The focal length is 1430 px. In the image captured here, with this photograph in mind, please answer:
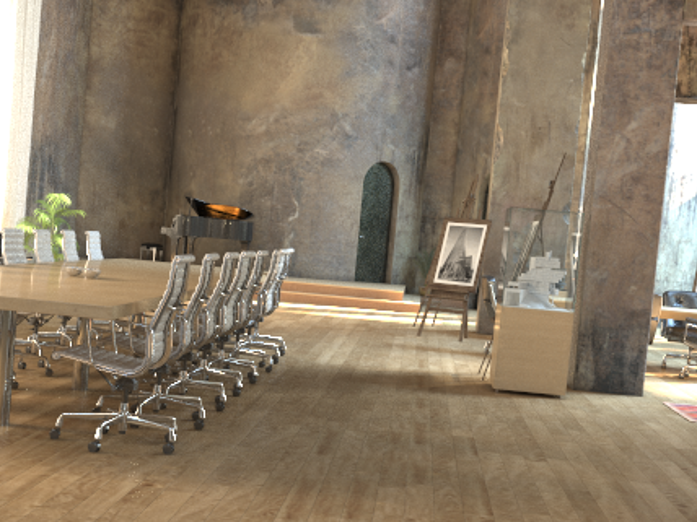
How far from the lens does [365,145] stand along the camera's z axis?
87.6ft

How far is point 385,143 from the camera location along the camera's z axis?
26.9m

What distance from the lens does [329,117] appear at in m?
26.4

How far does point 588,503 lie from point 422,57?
832 inches

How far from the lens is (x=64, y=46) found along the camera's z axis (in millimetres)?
24986

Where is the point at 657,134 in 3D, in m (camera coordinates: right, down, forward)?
(2.69, -1.10, 12.75)

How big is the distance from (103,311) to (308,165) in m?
19.7

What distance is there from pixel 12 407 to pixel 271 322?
983cm

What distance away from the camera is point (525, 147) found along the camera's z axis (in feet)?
64.7

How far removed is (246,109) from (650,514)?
66.8 feet

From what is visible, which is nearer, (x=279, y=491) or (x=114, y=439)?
(x=279, y=491)

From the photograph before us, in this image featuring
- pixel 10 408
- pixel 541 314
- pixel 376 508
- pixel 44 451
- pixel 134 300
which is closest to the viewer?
pixel 376 508

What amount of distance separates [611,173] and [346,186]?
14.0 metres

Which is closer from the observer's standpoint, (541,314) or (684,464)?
(684,464)

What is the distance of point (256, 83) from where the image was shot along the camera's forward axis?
26.5 meters

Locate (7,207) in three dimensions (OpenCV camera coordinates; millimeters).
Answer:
(-5241, -825, 21802)

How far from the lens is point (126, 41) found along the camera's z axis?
89.0ft

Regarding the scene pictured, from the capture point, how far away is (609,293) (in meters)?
12.8

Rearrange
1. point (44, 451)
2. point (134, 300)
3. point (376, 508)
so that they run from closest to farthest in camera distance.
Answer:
point (376, 508) < point (44, 451) < point (134, 300)

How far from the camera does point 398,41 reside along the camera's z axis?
2696 cm

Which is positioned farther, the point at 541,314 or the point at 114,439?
the point at 541,314

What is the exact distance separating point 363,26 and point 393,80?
1.16m

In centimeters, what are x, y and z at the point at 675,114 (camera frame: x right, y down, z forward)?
(586, -262, 2632)
